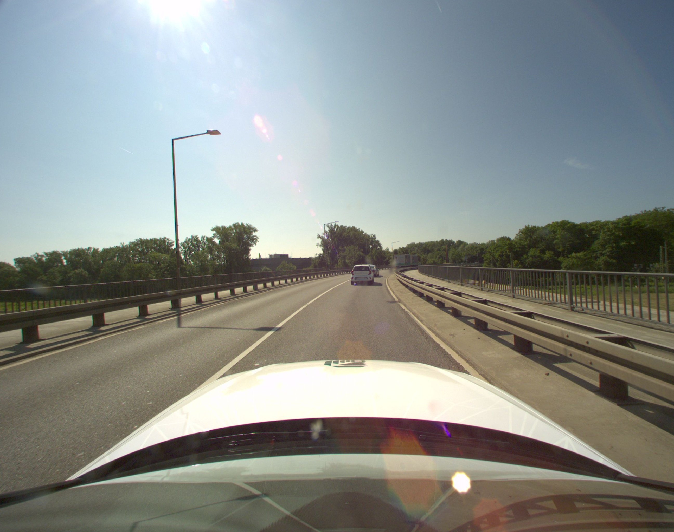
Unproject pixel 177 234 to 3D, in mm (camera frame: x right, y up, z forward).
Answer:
(-8559, 1696, 13694)

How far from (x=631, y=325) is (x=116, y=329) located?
36.3 feet

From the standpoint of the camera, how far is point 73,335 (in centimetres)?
569

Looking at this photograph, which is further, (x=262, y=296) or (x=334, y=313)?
(x=262, y=296)

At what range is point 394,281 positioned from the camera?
19.5 metres

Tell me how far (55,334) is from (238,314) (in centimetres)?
394

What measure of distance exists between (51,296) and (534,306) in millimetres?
14100

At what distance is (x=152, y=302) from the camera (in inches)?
314

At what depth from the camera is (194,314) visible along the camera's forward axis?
8215 millimetres

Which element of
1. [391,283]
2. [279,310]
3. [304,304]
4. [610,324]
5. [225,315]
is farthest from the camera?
[391,283]

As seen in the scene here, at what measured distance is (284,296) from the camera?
1240 cm

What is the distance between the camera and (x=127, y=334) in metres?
5.96

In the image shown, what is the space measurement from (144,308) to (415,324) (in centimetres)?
806

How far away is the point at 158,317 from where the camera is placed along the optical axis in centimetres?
759

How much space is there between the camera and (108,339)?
5.54m

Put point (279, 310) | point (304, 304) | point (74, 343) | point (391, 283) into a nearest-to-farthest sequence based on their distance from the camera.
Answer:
point (74, 343) → point (279, 310) → point (304, 304) → point (391, 283)

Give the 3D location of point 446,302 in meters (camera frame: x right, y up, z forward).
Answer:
(2.75, -0.92, 6.29)

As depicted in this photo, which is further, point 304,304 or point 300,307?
point 304,304

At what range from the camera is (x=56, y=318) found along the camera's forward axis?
5464 millimetres

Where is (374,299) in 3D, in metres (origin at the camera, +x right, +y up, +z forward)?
(1.65, -1.43, 10.93)

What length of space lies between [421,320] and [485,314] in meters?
2.24

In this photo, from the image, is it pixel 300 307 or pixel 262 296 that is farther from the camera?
pixel 262 296

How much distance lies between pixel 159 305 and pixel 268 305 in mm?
4411
